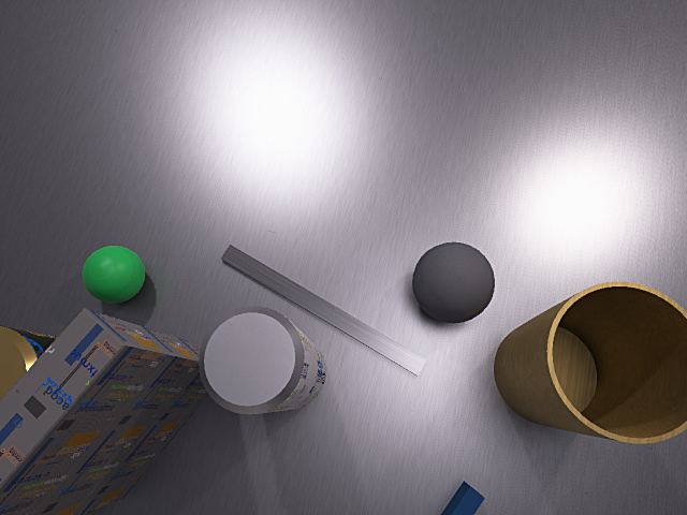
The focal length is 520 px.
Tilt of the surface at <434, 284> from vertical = 52 deg
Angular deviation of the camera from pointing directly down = 16 deg
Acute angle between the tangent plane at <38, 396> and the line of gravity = 90 deg
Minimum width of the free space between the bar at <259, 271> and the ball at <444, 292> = 3.0 centimetres
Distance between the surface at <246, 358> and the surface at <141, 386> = 5.9 centimetres
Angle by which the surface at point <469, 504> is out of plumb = 90 deg
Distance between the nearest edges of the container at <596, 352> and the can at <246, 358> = 11.9 centimetres
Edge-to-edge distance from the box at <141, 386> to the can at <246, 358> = 1.8 centimetres
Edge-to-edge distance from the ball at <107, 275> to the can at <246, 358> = 10.1 centimetres
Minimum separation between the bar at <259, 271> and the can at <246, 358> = 1.8 centimetres
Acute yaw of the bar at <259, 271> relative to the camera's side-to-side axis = 31 deg
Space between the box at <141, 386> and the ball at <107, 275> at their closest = 6.2 centimetres
